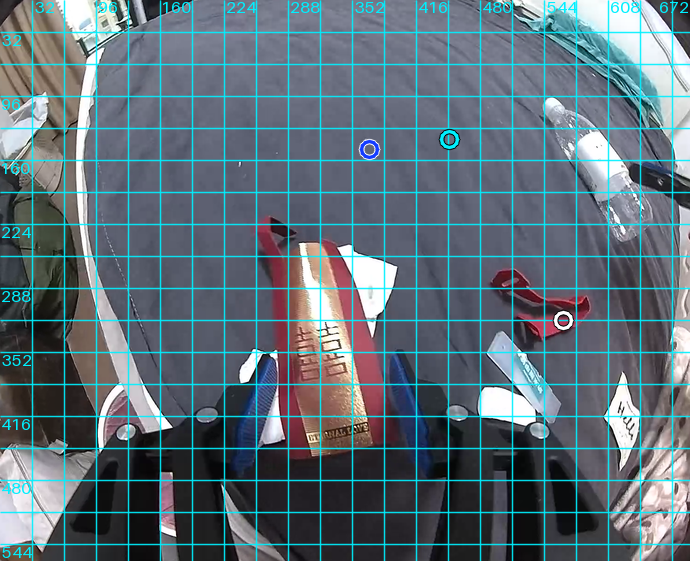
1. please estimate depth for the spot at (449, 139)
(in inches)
About 8.8 inches
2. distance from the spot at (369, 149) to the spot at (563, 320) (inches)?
About 7.8 inches
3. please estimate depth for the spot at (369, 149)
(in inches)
About 8.1 inches
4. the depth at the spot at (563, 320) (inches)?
About 6.5 inches
